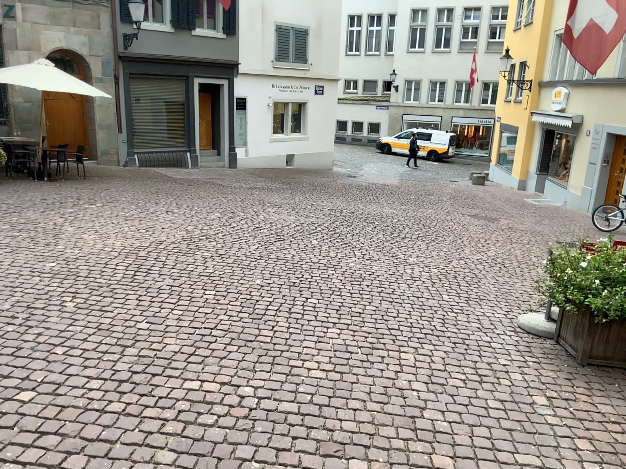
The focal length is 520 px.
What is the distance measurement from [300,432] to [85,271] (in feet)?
10.5

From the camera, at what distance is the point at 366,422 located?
2.73 metres

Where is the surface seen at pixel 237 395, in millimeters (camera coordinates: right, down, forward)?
(-392, 894, 2893)

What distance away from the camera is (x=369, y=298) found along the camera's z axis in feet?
16.1

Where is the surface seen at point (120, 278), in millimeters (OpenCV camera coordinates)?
(-1726, 402, 4789)

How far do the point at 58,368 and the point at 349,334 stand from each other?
200cm

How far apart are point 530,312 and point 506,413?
208 cm

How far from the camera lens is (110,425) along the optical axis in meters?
2.51

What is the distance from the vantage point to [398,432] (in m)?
2.67

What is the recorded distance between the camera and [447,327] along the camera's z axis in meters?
4.32

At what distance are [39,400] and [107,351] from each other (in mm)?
647

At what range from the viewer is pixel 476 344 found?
4.00 m

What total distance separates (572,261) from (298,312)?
2169mm

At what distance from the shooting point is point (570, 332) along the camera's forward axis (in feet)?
13.3

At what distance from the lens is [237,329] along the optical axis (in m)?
3.85

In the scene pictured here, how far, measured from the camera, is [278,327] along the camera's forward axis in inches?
156

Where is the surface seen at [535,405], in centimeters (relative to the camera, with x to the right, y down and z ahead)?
(135, 101, 309)
